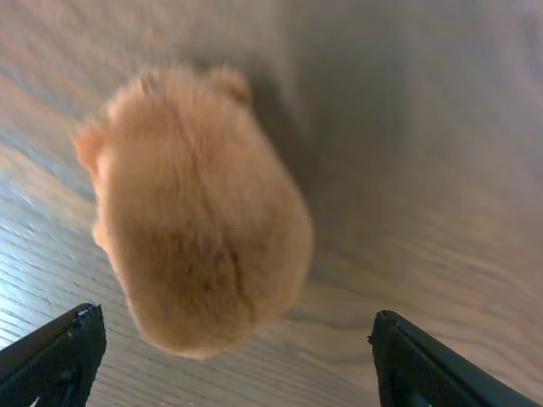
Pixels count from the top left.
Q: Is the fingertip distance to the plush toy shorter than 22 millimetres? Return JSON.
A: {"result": false}
